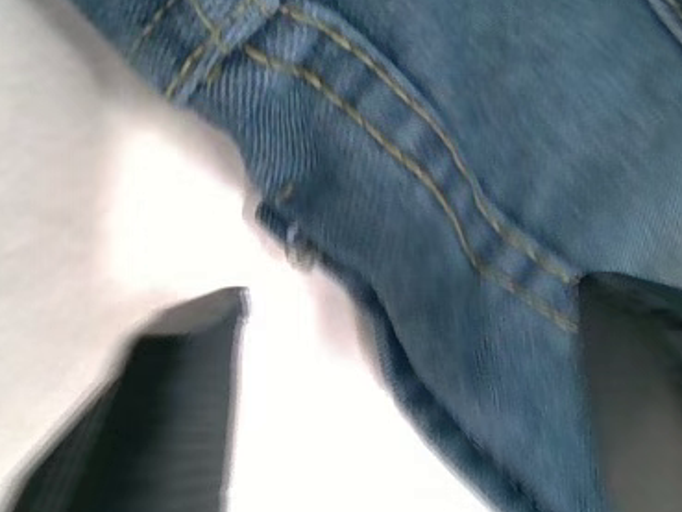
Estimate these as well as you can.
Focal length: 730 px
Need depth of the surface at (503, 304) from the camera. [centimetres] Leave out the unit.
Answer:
14.7
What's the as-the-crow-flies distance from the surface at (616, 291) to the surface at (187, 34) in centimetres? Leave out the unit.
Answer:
7.5
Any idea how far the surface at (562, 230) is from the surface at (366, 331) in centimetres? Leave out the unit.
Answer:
4.6
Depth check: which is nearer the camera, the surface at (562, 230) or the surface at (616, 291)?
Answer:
surface at (616, 291)
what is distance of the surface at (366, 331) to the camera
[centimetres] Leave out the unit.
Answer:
15.2
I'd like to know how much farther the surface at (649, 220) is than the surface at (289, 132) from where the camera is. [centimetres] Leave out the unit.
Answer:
2.6
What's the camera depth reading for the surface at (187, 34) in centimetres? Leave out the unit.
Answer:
11.4
